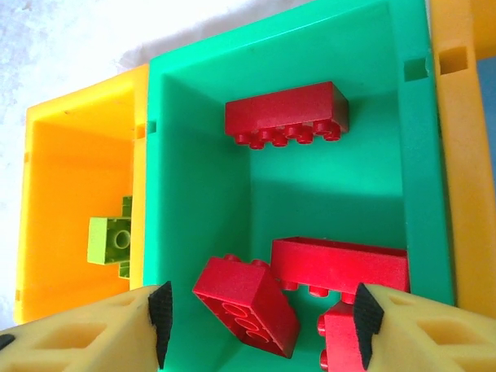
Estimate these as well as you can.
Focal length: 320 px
How far do the arm's fingertips sit from the green container at column 221, row 197? Give it in inches. Return JSON.
=> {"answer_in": 3.7}
